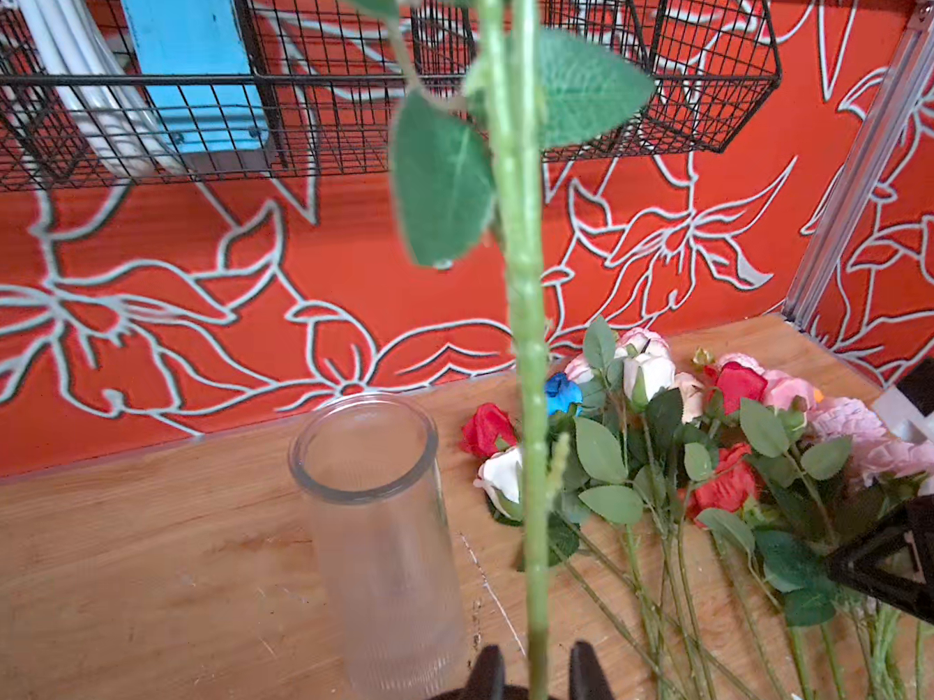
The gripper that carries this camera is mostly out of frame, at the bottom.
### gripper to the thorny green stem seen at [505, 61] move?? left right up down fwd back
0.2 cm to the left / 9.6 cm up / 0.4 cm forward

